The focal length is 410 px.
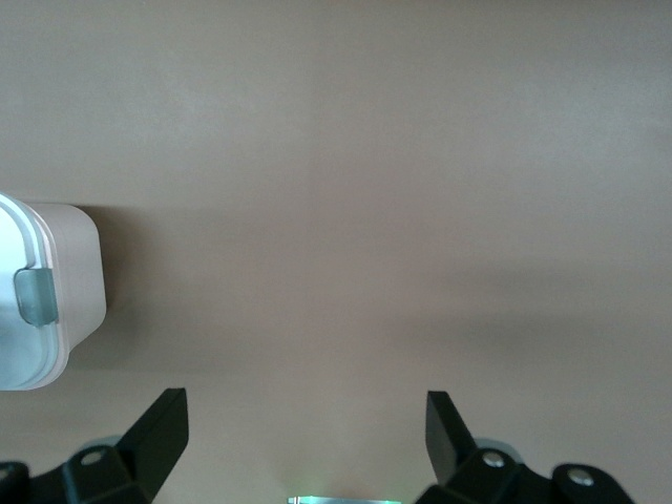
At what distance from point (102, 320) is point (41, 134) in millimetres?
279

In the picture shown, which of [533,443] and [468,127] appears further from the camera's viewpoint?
[533,443]

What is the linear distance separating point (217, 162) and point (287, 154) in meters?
0.10

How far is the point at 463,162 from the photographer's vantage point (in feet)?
1.86

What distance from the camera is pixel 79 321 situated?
0.52m

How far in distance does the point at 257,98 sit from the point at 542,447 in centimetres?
69.7

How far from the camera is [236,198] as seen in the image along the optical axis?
1.915ft

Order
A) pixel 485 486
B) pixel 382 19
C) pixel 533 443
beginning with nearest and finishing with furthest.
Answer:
pixel 485 486
pixel 382 19
pixel 533 443

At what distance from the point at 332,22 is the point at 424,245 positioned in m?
0.33

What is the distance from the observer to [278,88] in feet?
1.81

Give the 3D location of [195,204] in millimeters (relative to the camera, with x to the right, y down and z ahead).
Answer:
(-206, -71, 586)

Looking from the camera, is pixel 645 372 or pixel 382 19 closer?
pixel 382 19

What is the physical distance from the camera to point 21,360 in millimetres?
460

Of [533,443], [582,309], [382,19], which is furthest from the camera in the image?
[533,443]

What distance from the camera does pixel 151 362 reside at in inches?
25.12

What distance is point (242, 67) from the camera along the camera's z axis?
0.55 metres

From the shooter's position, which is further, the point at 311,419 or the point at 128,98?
the point at 311,419

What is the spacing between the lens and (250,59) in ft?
1.79

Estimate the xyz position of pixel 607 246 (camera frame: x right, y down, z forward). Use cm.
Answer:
(39.2, -1.1, 58.7)

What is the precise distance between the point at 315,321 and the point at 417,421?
0.767 feet

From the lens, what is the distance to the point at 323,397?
64.5 centimetres

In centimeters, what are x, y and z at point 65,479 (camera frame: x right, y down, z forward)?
(-7.2, 6.0, 10.6)

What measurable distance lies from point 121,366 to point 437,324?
500mm
